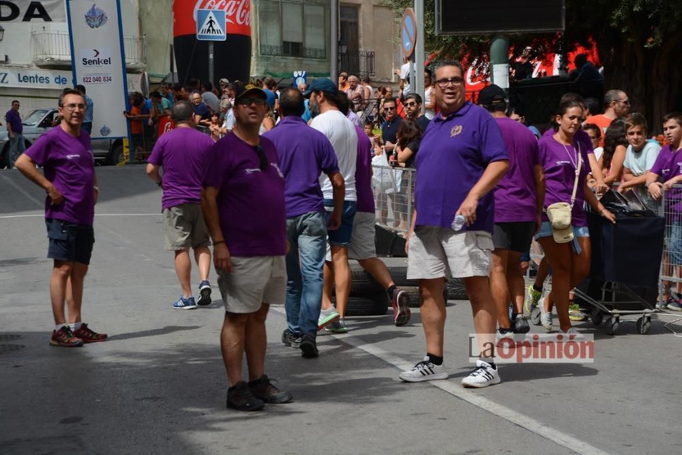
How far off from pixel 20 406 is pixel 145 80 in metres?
33.6

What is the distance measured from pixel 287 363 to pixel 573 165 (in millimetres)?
2814

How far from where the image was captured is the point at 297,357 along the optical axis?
315 inches

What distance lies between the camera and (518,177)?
26.7 ft

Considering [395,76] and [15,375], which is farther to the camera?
[395,76]

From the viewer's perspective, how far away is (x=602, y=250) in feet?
29.5

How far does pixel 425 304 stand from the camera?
22.9 ft

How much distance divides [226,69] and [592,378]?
2649 cm

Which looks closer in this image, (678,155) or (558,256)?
(558,256)

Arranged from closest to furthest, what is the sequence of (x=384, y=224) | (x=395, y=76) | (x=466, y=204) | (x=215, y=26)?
(x=466, y=204) → (x=384, y=224) → (x=215, y=26) → (x=395, y=76)

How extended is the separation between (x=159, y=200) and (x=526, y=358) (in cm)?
1288

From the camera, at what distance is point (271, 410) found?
20.7 feet

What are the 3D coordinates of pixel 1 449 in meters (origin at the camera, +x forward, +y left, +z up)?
(5.51, 1.73, -1.13)

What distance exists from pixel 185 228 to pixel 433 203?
429cm

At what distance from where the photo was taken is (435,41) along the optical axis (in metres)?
22.3

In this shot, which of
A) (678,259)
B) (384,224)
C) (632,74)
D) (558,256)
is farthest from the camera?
(632,74)

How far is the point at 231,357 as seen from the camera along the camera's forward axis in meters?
6.27

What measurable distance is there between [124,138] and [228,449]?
72.3ft

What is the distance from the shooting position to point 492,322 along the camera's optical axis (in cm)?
685

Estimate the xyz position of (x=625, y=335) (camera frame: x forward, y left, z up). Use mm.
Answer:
(9188, -2420, -924)

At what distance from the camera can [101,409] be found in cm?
634

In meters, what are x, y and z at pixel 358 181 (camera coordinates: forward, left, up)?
(9.20, -0.15, 0.39)
